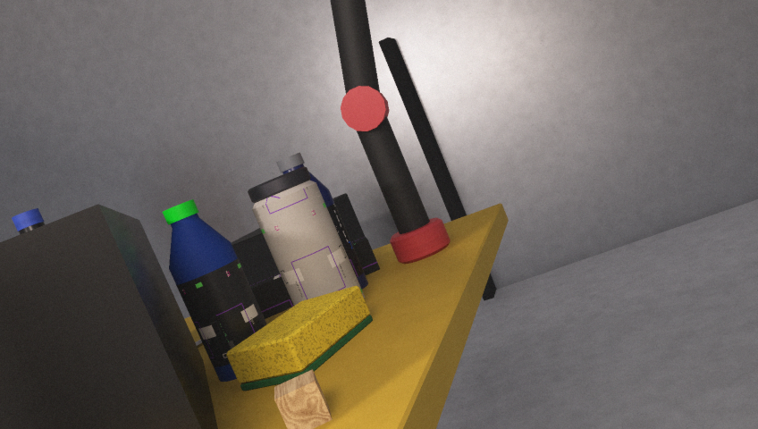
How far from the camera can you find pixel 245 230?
3600 millimetres

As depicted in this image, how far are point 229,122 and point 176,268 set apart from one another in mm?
3031

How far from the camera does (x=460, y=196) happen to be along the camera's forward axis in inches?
131.69

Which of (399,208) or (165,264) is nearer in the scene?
(399,208)

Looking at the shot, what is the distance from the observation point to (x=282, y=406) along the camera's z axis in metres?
0.399

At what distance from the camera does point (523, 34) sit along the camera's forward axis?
3.153 meters

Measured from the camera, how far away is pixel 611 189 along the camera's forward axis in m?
3.200

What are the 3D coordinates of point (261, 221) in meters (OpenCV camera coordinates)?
(-0.116, 0.007, 0.655)

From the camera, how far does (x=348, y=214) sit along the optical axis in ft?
8.183

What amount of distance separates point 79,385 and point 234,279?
26.8cm

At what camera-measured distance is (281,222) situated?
643mm

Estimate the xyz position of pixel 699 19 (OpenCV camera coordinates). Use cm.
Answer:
(144.9, -88.3, 299.9)

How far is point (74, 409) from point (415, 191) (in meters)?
0.523

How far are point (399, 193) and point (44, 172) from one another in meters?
3.557

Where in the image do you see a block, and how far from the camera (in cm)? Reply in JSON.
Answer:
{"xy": [302, 402], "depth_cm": 40.1}

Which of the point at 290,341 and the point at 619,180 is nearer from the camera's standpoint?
the point at 290,341

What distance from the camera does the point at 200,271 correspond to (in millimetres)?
586

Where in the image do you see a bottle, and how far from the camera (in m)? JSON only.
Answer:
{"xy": [211, 286], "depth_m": 0.588}

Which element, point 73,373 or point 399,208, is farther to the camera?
point 399,208
